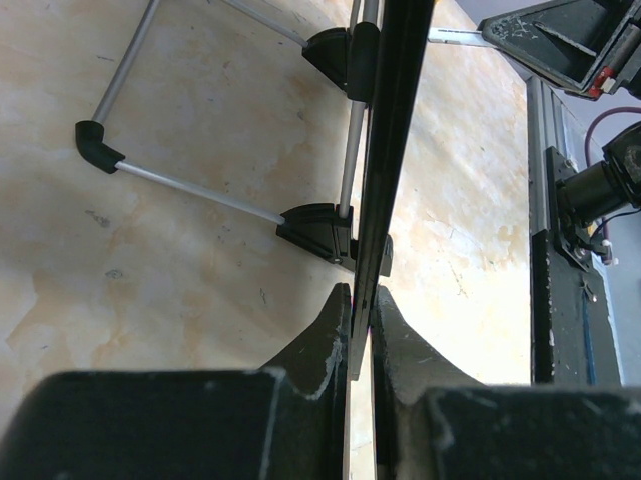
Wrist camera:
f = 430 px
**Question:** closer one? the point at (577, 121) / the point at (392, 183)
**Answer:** point at (392, 183)

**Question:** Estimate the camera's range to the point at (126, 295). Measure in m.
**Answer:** 0.187

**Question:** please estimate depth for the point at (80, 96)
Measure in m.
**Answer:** 0.213

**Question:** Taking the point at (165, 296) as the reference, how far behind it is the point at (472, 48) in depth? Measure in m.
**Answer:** 0.383

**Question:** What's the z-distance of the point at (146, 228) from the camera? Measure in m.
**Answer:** 0.205

